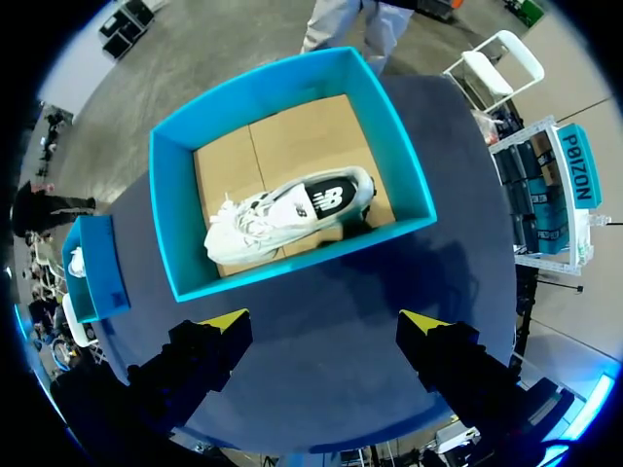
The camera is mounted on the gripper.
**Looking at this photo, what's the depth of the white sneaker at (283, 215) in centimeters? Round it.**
approx. 27 cm

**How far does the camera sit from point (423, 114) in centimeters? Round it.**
approx. 35 cm

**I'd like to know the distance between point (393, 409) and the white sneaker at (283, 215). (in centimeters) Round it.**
approx. 54 cm

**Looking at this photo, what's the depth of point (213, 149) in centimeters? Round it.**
approx. 36 cm

